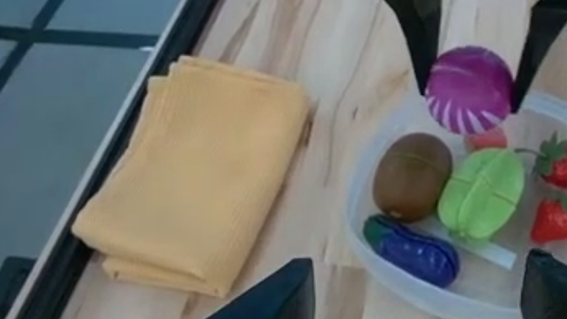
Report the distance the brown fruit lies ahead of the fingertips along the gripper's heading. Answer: 244 mm forward.
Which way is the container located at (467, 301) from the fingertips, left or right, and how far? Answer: It's 48 mm right.
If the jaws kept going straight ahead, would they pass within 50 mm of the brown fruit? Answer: no
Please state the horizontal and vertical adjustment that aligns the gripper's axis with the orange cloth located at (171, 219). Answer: You'd move 152 mm left and 99 mm down.
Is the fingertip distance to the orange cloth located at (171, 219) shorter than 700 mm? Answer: yes
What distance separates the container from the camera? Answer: I'd say 307 mm.
